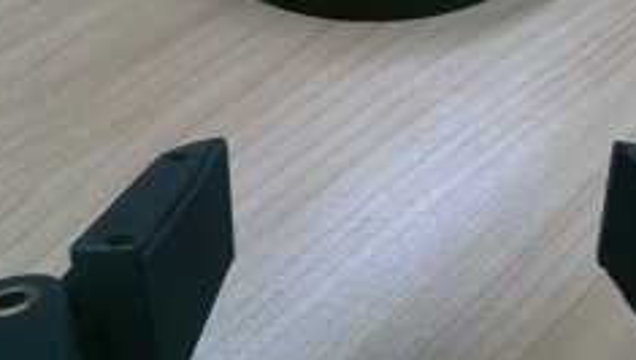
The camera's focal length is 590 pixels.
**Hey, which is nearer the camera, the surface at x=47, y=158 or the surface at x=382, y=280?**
The surface at x=382, y=280.

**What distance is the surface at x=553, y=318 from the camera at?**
About 13.3 cm.

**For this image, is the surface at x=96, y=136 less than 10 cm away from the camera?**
Nope.

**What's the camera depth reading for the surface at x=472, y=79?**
About 17.7 cm.

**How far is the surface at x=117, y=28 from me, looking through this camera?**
About 20.5 cm.

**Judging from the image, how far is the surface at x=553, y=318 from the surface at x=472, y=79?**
About 7.7 cm.

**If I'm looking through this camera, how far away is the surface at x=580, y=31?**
About 18.6 cm.

